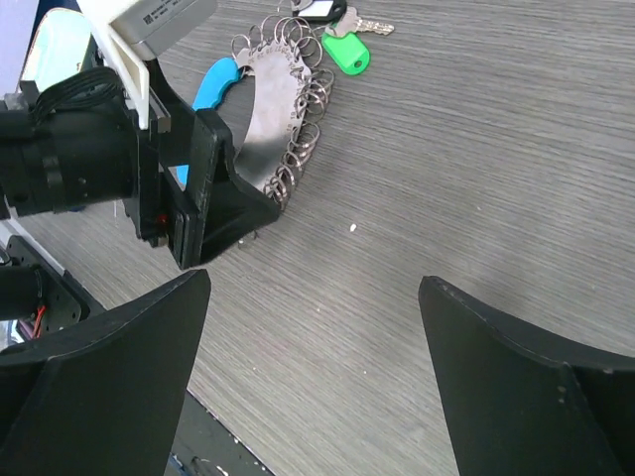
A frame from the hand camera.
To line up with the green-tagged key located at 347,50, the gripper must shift right.
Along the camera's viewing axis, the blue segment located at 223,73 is 33.2 centimetres out.
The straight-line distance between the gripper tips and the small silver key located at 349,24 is 21.9 centimetres.
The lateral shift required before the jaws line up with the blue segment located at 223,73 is 8.0 centimetres left.
